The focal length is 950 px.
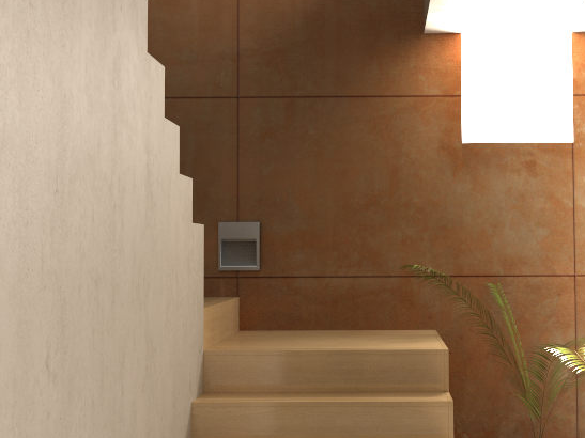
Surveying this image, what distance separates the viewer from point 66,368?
238 cm

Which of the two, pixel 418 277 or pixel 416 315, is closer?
pixel 418 277

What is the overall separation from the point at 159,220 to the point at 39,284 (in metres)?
1.16

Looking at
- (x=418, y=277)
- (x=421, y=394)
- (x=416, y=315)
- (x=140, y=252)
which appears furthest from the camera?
(x=416, y=315)

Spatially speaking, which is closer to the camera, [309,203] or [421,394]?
[421,394]

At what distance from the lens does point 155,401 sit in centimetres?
327

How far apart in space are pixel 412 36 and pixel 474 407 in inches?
79.4

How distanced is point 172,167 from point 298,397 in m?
1.11

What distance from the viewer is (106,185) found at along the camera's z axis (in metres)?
2.71

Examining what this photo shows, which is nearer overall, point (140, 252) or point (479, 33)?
point (140, 252)

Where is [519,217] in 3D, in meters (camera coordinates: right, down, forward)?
(1.21, -0.01, 5.00)

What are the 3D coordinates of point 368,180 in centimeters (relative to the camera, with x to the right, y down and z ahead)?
(41, -21, 508)

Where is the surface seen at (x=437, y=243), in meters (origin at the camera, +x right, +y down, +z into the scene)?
(0.78, 0.13, 5.03)

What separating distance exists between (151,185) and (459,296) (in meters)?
1.99

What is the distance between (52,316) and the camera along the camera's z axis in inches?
89.8

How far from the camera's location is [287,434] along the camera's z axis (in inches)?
151

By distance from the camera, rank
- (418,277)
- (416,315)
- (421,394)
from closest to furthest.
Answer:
(421,394) → (418,277) → (416,315)

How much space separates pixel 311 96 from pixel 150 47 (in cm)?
92

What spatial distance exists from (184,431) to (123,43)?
5.24 feet

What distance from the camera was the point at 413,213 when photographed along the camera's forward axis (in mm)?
5052

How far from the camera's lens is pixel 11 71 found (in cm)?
203

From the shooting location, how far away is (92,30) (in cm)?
258

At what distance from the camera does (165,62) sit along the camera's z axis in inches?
205
